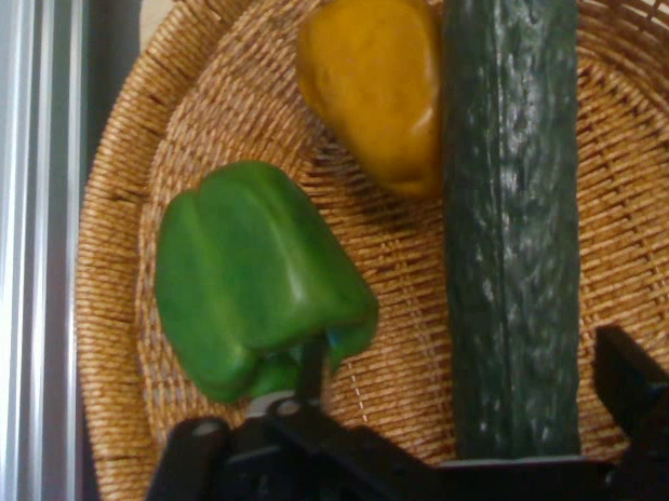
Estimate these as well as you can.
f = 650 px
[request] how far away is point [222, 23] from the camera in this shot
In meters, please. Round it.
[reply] 0.26 m
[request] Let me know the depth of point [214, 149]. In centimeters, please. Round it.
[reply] 27 cm
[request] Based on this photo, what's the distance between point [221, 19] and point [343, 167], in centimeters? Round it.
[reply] 8 cm
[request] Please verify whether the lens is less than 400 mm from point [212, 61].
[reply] Yep
